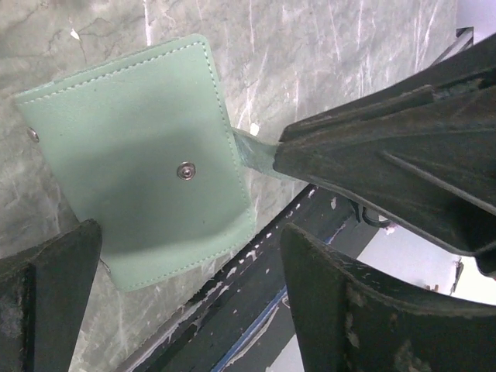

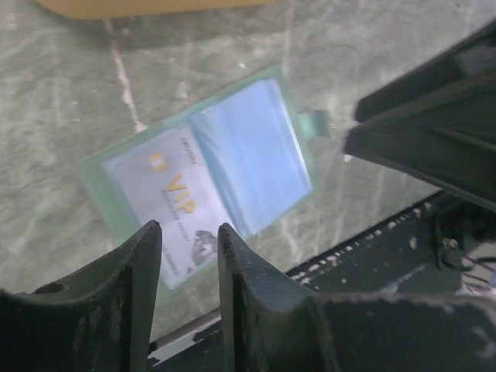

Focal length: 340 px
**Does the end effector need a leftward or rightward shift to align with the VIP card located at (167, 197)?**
left

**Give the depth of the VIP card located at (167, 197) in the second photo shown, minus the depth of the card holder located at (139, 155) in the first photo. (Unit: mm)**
67

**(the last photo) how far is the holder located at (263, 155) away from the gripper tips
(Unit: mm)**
101

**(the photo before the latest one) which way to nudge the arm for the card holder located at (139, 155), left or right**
left

